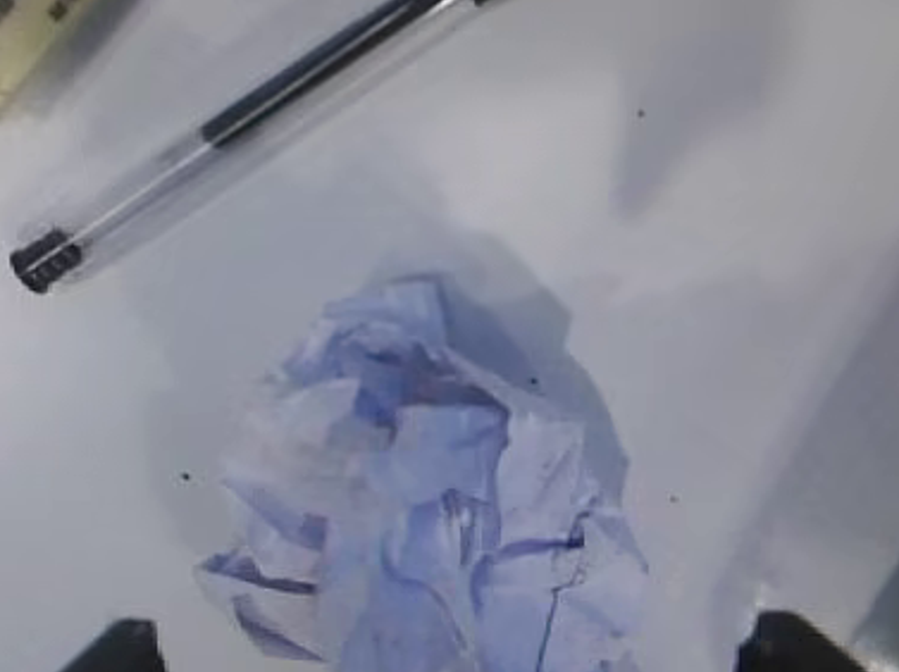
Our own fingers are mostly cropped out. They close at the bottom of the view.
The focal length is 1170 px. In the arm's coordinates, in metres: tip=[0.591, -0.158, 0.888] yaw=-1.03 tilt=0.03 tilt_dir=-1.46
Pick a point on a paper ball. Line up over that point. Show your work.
Paper ball: pixel (444, 549)
Where the gripper would land: (432, 461)
Error right in the picture ≈ 0.001 m
Error up in the picture ≈ -0.009 m
Picture right, in the arm's axes = (cos(yaw), sin(yaw)) = (cos(-1.03), sin(-1.03)) = (0.515, -0.857)
Picture up, in the arm's axes = (-sin(yaw), cos(yaw)) = (0.857, 0.515)
Move = error right × picture right + error up × picture up = 0.001 × (0.515, -0.857) + (-0.009) × (0.857, 0.515) = (-0.007, -0.005) m
Target = tip + move = (0.591, -0.158) + (-0.007, -0.005) = (0.584, -0.163) m
Distance to move = √((-0.007)² + (-0.005)²) = 0.009 m
Lined up before moving (within 0.02 m)? 0.009 < 0.02, so yes
